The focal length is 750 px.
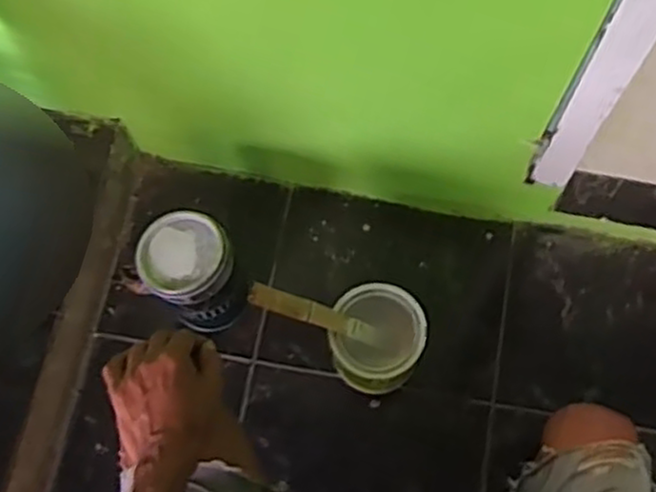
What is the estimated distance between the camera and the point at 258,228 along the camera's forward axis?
1.00 meters

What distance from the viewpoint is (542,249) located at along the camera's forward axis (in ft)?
3.20

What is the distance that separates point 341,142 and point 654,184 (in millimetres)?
417

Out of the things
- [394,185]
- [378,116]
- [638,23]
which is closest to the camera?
[638,23]

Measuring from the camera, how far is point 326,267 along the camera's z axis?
975 mm

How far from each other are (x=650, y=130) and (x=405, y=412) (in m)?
0.51

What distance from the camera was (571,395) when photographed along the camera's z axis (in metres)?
0.91

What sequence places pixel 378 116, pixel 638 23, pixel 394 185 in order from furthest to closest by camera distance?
pixel 394 185
pixel 378 116
pixel 638 23

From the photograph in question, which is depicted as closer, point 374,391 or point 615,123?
point 374,391

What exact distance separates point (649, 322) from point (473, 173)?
0.976 feet

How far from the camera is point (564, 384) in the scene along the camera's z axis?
35.85 inches

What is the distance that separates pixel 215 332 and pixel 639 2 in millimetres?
610

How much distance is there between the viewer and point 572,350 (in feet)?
3.03

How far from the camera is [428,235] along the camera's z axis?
3.246ft

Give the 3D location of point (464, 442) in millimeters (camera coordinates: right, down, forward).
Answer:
(165, 238, 896)

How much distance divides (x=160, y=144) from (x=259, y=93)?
7.25 inches

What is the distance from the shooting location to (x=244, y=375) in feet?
3.10

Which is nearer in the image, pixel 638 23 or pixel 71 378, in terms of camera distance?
pixel 638 23

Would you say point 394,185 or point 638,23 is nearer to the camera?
point 638,23

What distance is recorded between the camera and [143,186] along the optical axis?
3.366ft

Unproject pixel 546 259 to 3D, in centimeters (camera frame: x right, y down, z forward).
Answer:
(28.6, 1.7, 96.9)

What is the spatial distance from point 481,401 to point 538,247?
218 mm

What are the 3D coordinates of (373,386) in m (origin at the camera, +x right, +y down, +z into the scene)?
(0.057, 0.175, 0.923)
